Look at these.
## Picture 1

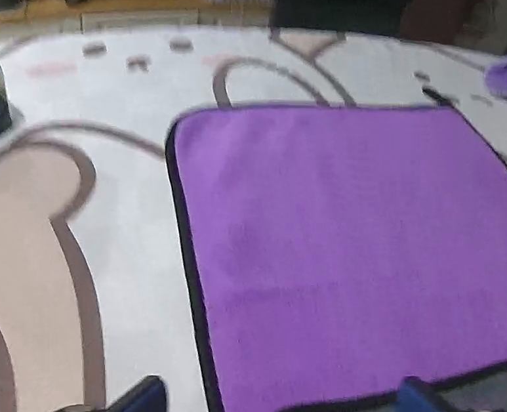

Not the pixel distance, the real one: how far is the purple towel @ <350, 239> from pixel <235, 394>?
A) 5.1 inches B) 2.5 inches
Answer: A
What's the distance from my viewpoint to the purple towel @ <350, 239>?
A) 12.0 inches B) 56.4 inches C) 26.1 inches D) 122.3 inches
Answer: A
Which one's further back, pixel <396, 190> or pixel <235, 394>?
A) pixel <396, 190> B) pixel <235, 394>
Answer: A
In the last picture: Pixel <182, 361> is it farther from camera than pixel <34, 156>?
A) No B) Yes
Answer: A
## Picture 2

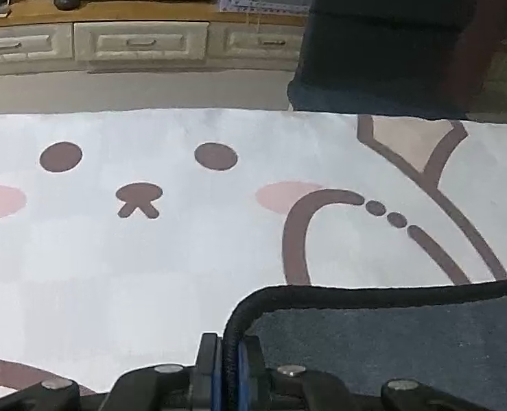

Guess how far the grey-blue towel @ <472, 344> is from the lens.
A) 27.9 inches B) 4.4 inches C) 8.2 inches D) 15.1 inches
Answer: C
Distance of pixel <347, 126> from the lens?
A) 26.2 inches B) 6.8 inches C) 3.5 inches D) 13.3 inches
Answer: D
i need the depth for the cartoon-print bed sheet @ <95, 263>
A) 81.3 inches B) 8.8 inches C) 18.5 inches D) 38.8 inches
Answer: B
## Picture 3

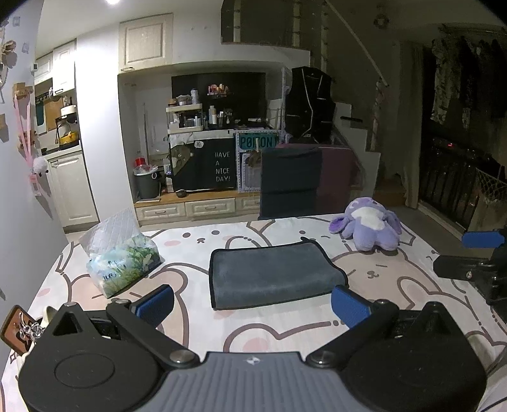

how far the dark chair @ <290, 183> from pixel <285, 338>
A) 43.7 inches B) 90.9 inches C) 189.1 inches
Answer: A
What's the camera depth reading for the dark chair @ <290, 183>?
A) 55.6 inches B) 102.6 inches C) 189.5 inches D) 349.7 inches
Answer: A
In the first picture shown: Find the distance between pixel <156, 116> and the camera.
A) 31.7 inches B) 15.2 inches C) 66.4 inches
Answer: B
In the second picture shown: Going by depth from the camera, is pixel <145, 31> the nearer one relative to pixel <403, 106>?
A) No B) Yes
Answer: A
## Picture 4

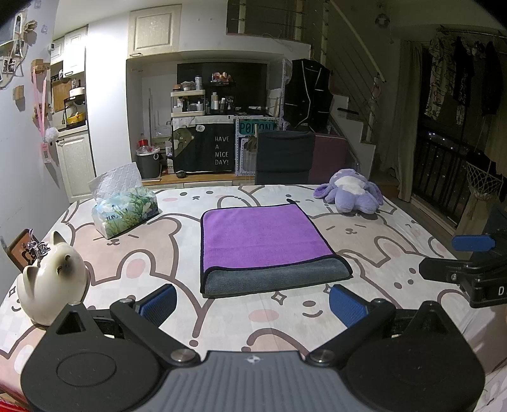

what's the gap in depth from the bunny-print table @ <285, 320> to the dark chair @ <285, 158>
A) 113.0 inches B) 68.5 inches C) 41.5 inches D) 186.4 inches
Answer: C
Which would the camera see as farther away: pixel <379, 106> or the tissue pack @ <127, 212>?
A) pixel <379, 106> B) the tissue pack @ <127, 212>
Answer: A
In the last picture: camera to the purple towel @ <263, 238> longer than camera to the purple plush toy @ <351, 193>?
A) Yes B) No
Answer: B
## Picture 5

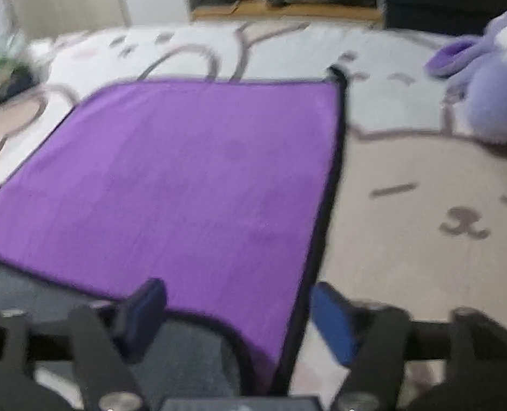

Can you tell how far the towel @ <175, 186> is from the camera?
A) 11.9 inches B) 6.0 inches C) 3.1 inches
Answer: A
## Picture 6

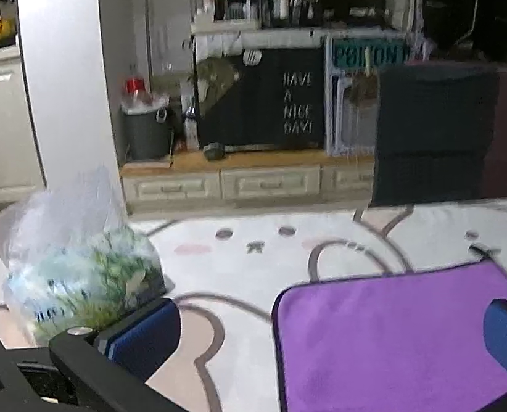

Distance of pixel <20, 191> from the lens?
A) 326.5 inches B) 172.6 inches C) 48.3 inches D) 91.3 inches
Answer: D
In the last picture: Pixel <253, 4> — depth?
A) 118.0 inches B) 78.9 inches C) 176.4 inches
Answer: B
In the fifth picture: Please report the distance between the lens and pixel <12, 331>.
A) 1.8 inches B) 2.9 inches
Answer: B
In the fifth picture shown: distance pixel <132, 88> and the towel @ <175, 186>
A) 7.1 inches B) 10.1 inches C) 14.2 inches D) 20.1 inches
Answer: A
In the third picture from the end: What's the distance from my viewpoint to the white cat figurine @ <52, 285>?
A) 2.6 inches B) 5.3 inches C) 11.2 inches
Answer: C
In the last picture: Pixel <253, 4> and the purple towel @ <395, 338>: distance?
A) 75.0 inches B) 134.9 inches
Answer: A
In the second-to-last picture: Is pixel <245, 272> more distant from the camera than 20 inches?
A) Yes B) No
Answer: B
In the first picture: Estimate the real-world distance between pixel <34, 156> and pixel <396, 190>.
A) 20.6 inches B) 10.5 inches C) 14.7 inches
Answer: B
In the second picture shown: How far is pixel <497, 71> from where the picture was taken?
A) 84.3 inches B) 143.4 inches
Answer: A
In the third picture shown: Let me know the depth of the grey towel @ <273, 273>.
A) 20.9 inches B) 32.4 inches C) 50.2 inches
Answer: A
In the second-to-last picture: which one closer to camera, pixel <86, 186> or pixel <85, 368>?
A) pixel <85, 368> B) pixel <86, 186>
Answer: A
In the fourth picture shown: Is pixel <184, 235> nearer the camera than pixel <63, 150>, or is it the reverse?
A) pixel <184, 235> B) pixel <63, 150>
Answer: A
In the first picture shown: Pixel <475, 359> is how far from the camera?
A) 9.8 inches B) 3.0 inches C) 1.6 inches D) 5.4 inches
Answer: A
